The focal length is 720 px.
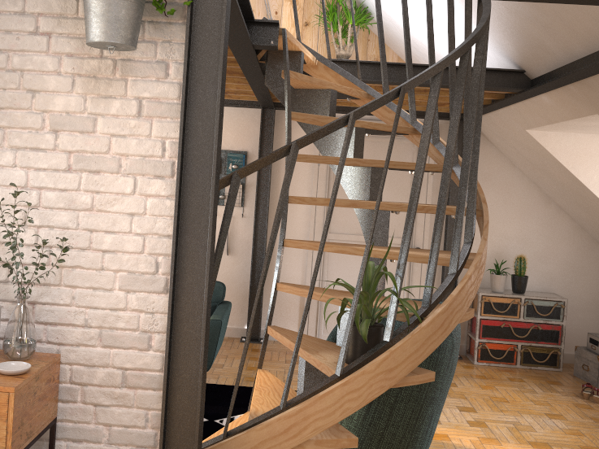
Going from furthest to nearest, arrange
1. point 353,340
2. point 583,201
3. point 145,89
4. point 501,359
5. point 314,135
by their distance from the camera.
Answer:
point 501,359 > point 583,201 > point 353,340 > point 314,135 > point 145,89

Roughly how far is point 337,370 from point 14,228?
136 centimetres

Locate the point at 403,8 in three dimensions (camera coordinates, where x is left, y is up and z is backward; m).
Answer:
(-0.65, 1.35, -4.49)

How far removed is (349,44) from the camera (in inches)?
261

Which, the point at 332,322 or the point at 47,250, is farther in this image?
the point at 332,322

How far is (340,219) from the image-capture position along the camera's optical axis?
24.1 ft

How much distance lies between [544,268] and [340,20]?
3.21 metres

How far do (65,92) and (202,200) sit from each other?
0.65 metres

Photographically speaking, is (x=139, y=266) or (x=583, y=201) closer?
(x=139, y=266)

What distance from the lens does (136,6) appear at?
7.74 ft

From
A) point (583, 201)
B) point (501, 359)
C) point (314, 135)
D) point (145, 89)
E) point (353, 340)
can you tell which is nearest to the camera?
point (145, 89)

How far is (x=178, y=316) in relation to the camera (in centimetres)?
260

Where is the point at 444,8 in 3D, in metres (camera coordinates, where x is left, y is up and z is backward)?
(-1.02, 1.53, -5.10)

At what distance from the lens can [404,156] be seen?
7.31 metres

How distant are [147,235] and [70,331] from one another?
0.46 m

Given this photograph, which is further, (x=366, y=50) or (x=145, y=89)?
(x=366, y=50)

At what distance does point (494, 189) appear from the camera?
7.34 metres

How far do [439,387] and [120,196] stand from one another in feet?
7.67

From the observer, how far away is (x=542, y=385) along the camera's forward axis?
6.49 m

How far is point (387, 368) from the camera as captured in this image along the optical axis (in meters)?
2.91

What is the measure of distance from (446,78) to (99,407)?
11.0ft

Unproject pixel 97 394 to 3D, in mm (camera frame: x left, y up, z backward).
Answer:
(746, -629, -2661)

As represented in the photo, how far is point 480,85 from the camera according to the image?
3.55 meters
